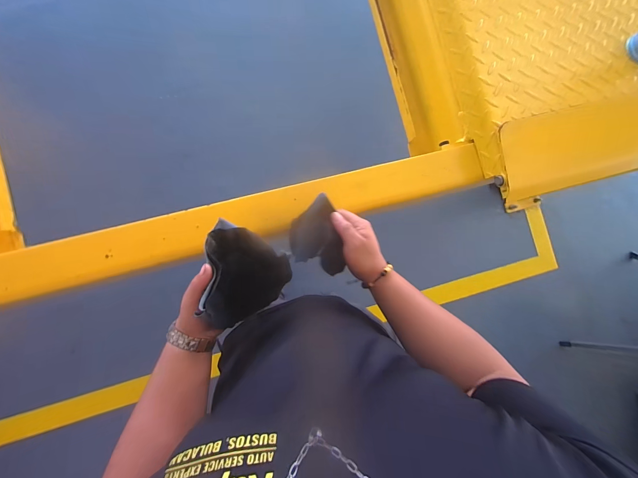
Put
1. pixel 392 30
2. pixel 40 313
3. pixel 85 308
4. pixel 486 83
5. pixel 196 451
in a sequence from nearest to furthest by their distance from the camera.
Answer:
1. pixel 196 451
2. pixel 486 83
3. pixel 392 30
4. pixel 40 313
5. pixel 85 308

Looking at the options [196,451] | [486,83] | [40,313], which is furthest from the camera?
[40,313]

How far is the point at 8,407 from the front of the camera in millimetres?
1443

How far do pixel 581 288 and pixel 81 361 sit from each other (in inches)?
111.16

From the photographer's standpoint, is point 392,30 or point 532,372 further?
point 532,372

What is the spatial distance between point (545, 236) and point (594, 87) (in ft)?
4.386

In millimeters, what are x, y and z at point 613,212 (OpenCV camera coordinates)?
(1688, -154, 1630)

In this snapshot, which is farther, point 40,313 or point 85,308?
point 85,308

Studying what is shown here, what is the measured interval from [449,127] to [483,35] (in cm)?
16.3

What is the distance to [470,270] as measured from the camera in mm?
1625

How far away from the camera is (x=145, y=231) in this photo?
477mm

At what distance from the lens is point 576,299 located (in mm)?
1514

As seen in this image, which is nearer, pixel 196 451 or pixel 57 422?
pixel 196 451

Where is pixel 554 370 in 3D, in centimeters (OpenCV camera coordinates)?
(127.6, 71.2, 153.8)

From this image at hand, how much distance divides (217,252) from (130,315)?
6.131 feet

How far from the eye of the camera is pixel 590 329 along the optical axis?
5.005ft

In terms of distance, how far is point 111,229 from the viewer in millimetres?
470

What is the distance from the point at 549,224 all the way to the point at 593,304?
469 millimetres

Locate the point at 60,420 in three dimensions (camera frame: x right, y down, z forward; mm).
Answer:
(-1498, 1051, 1645)

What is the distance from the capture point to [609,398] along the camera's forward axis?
58.25 inches

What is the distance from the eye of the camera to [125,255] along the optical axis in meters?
0.485

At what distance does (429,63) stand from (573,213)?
5.237 ft

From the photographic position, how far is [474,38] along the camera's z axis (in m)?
0.525
